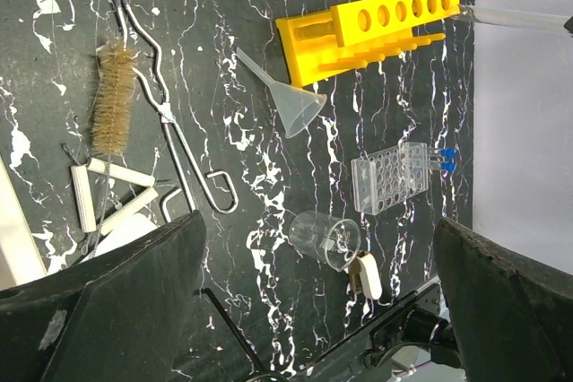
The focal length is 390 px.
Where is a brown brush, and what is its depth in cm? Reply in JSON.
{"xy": [114, 101], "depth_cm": 30.7}
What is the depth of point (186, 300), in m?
0.131
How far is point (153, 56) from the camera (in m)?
0.339
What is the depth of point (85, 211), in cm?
30.9
